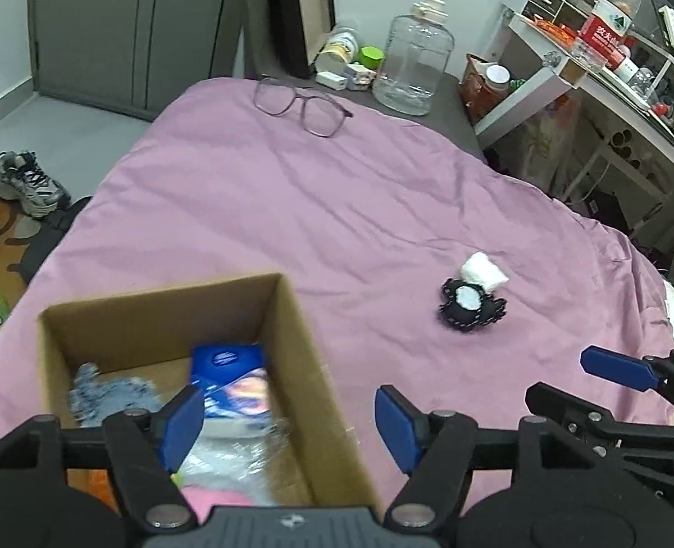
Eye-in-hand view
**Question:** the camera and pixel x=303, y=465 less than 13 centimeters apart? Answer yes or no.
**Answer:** no

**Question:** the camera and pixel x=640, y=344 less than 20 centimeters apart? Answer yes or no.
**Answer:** no

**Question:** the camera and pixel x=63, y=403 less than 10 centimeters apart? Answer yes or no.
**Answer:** no

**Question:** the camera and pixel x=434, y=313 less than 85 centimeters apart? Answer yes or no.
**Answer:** yes

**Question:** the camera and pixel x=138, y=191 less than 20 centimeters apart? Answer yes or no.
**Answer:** no

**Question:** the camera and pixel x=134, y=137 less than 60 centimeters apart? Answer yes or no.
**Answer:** no

